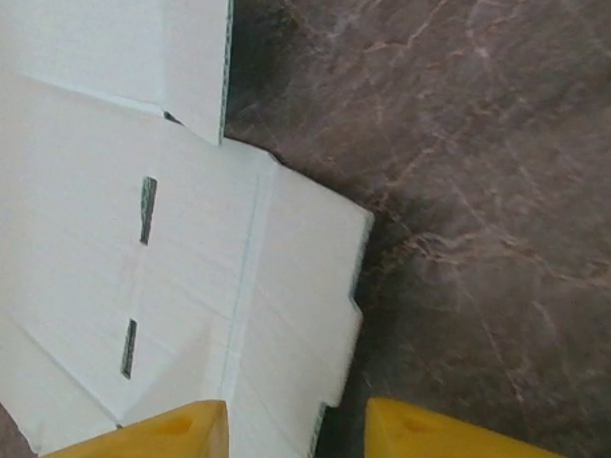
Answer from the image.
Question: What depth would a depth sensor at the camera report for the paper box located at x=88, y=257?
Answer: 0.176 metres

